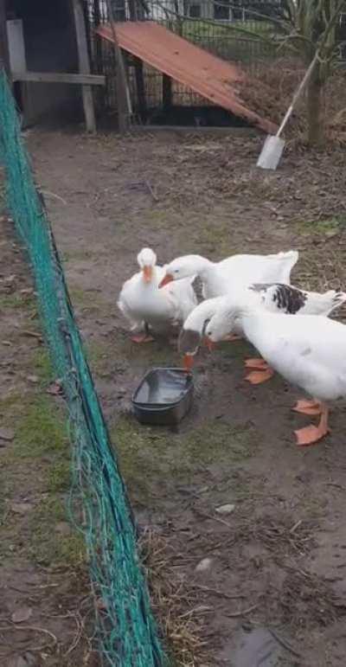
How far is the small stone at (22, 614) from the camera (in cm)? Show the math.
Opposite edges: (11, 618), (32, 611)
True size ~ 8.4 cm
Size in pixels = sqrt((32 - 11)**2 + (618 - 611)**2) = 22 px
Focal length ~ 850 px
Distance = focal length * true size / size in pixels = 850 * 8.4 / 22 = 324.5 cm
